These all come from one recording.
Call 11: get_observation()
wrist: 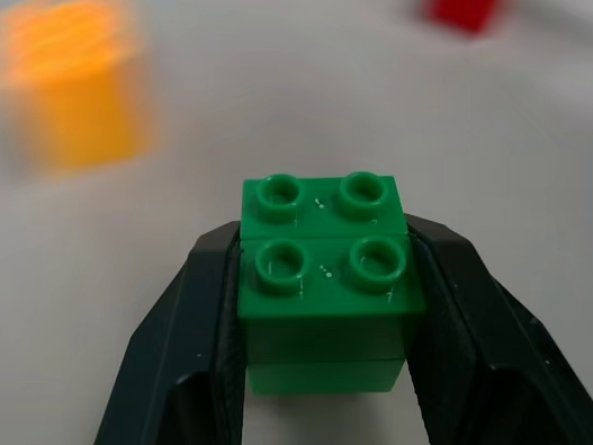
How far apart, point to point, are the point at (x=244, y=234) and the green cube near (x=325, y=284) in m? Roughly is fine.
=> 0.02
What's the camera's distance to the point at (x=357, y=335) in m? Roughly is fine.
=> 0.08
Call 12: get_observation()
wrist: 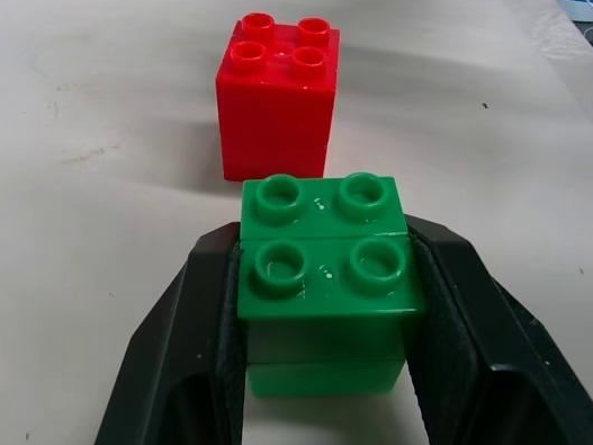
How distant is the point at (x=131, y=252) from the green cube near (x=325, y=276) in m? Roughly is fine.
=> 0.06
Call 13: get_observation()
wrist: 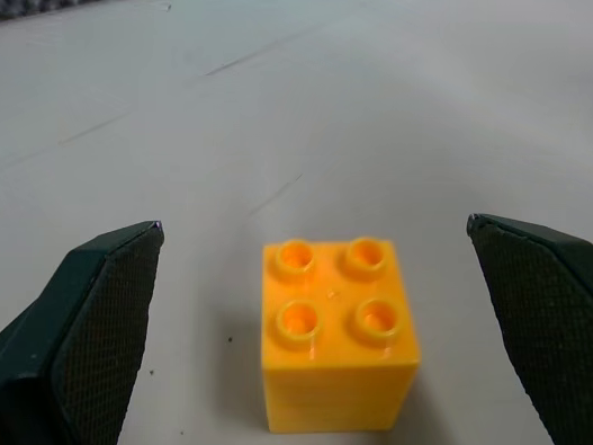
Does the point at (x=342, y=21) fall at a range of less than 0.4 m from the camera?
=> Yes.
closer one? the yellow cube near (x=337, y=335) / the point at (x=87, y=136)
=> yellow cube near (x=337, y=335)
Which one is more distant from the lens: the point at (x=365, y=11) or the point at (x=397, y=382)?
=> point at (x=365, y=11)
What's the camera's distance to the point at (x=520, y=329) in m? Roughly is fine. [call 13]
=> 0.08
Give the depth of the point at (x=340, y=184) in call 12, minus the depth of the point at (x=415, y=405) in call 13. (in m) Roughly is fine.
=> -0.03
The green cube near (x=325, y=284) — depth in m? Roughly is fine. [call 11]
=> 0.08
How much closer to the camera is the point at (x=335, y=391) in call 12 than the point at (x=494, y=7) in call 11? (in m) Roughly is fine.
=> 0.10
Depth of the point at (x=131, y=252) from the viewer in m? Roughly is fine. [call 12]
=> 0.12
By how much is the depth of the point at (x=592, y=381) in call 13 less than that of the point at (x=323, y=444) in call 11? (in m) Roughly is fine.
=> 0.02
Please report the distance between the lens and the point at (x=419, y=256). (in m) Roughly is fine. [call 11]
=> 0.08
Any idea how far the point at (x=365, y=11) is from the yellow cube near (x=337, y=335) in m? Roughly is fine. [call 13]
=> 0.28
